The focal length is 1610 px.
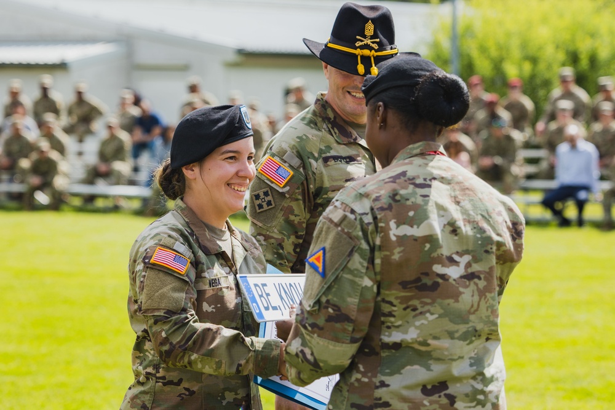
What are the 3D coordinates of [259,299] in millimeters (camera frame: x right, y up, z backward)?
(-177, -350, -5996)

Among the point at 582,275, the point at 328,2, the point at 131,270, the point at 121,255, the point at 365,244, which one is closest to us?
the point at 365,244

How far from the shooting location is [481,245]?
203 inches

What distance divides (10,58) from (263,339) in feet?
155

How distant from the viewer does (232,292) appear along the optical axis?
6398 mm

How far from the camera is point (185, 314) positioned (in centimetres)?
588

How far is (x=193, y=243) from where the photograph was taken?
20.4 ft

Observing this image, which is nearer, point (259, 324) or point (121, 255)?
point (259, 324)

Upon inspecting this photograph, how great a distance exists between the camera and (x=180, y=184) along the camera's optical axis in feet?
21.7

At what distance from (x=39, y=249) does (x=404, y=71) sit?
885 inches

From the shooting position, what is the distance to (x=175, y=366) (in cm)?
603

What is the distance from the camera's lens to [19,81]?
51.7 metres

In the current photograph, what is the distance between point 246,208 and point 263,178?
1.72 ft

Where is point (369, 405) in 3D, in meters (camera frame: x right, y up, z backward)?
(0.19, -0.63, -5.08)

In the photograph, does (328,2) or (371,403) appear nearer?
(371,403)

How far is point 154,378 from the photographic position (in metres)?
6.19

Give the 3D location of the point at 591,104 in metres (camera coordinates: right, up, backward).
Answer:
(9.40, 3.31, -53.28)

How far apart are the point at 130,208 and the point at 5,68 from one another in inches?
587

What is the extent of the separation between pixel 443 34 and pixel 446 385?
53883mm

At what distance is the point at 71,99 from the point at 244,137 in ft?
142

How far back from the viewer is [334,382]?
639cm

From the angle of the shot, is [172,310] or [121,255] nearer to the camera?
[172,310]

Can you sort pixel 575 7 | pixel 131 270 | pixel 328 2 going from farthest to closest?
pixel 328 2, pixel 575 7, pixel 131 270
